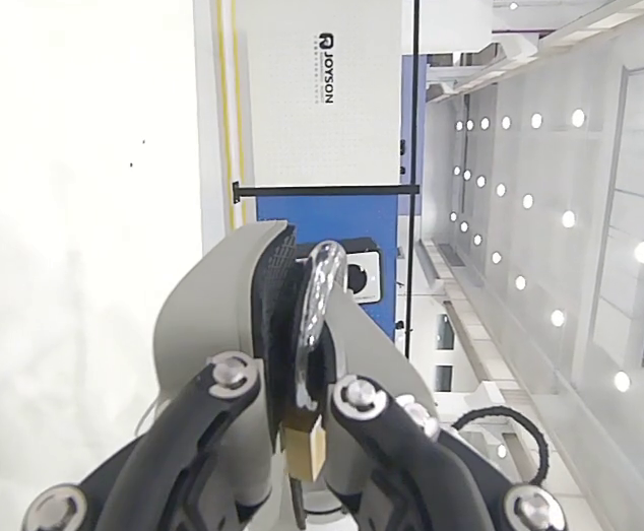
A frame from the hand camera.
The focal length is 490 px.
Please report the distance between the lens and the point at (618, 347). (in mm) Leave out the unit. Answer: 5070
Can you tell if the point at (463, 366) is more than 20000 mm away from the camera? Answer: nope
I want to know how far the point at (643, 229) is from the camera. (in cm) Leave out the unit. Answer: 473.2
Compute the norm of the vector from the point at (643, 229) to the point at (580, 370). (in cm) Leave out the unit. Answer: 177.0
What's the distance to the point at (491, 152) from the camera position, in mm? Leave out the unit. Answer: 6877
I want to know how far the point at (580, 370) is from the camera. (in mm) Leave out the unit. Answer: 5583
